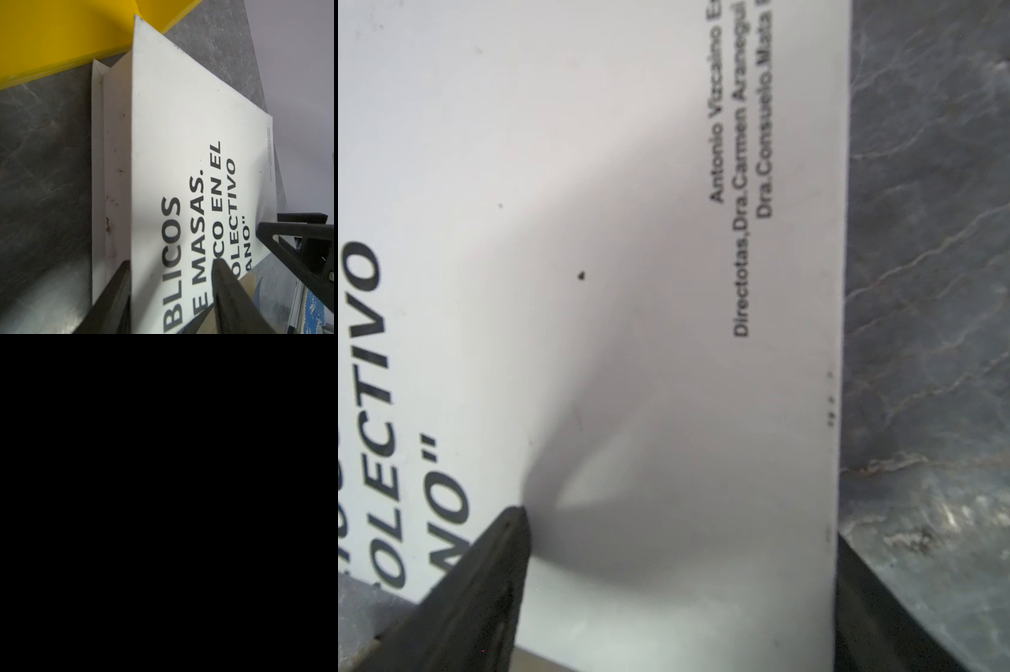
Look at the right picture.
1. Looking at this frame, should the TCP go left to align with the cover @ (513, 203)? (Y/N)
Y
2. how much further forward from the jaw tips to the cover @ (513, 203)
The cover @ (513, 203) is 0.9 inches ahead.
